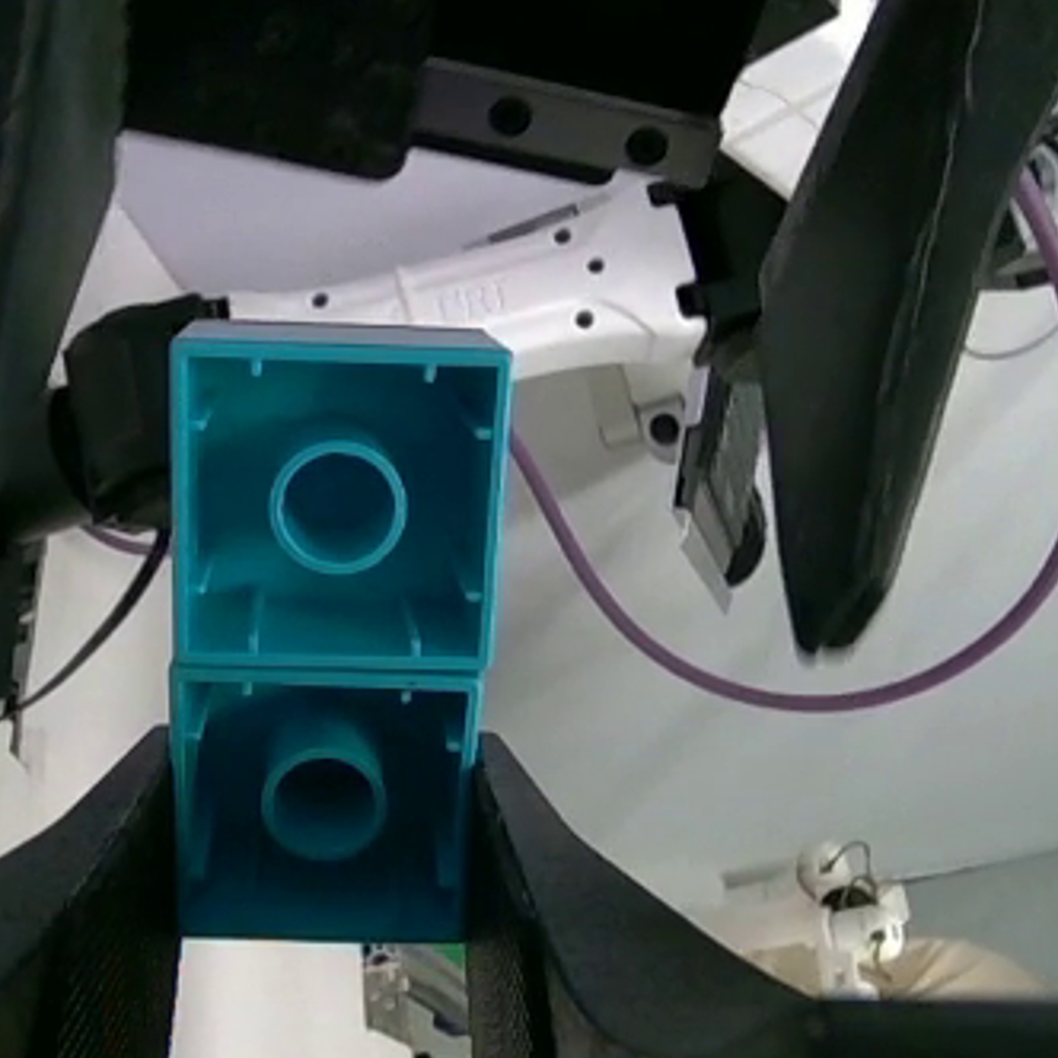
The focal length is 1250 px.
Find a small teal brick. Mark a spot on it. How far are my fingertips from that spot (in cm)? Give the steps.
Where the fingertips would meet: pixel (328, 749), depth ≈ 14.9 cm
Small teal brick: pixel (336, 450), depth ≈ 11.8 cm
Ahead = object depth - fingertip depth = 11.8 - 14.9 = -3.1 cm
Right of the fingertips ≈ 0.2 cm
Down from the fingertips ≈ -3.2 cm
Total distance = sqrt(ahead^2 + right^2 + down^2) = sqrt((-3.1)^2 + 0.2^2 + (-3.2)^2) = 4.5 cm
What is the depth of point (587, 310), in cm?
49.1
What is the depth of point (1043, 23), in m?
0.112
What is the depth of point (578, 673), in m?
1.588
